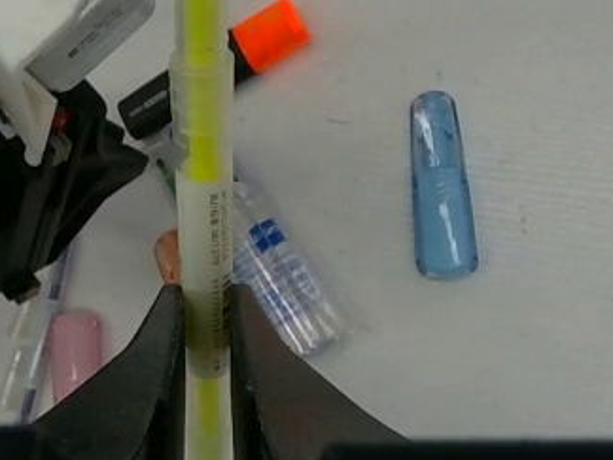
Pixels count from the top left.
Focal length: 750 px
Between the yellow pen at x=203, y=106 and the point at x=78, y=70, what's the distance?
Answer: Roughly 10.5 centimetres.
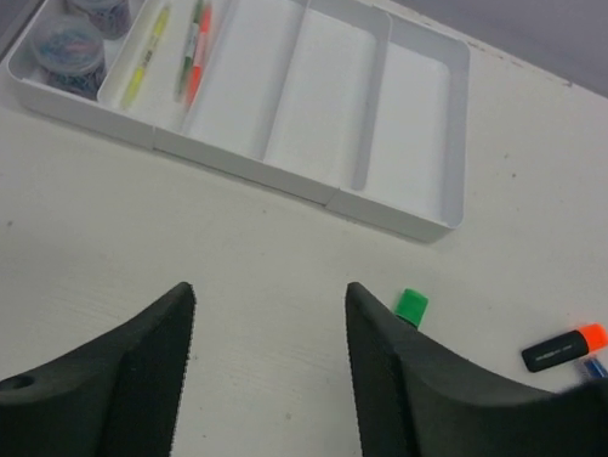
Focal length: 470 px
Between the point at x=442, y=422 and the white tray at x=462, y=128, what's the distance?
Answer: Roughly 52.6 centimetres.
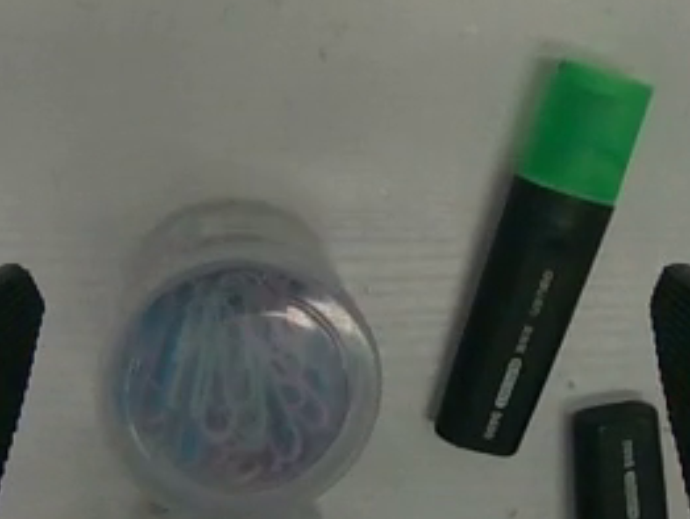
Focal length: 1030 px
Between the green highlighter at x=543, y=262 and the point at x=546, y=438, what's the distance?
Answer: Roughly 5.8 centimetres.
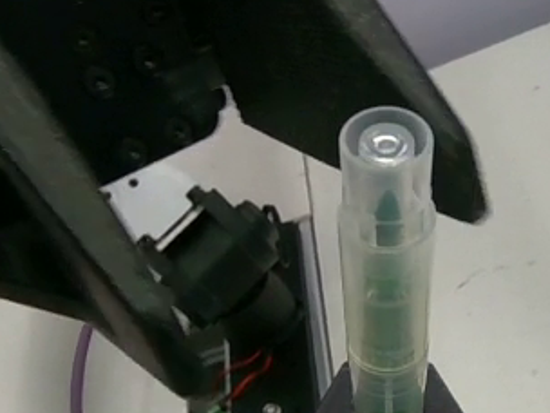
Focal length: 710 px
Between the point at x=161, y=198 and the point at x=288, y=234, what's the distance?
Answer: Roughly 18.5 centimetres.
